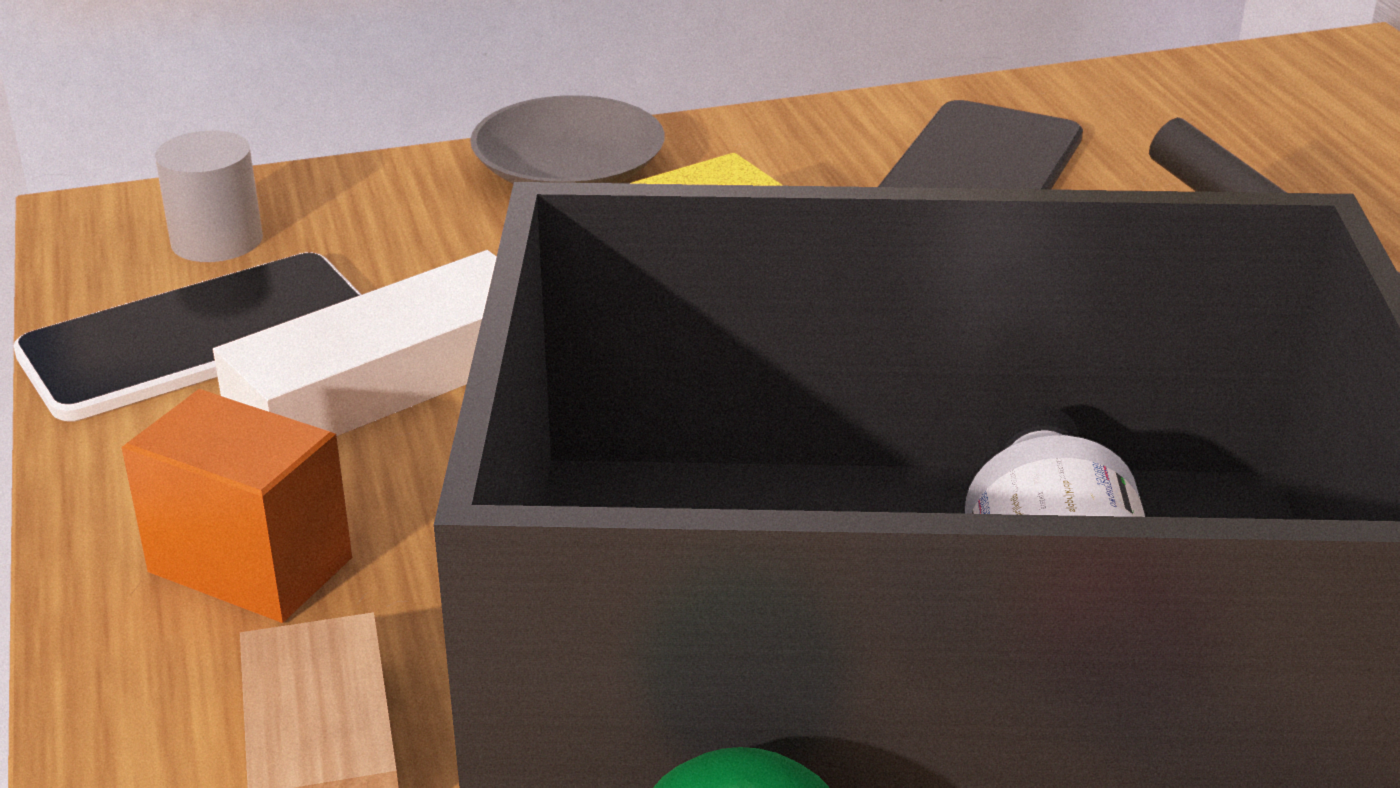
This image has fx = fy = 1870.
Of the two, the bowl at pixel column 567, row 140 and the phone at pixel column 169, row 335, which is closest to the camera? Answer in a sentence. In the depth comparison of the bowl at pixel column 567, row 140 and the phone at pixel column 169, row 335, the closer one is the phone.
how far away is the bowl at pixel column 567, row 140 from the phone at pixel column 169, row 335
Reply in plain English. Straight-line distance, the phone at pixel column 169, row 335 to the bowl at pixel column 567, row 140: 25.1cm.
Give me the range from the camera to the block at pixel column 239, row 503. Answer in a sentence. The block at pixel column 239, row 503 sits 62.9cm from the camera.
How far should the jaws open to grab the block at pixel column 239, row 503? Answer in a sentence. To fit around the block at pixel column 239, row 503, the fingers should spread 8.2cm.
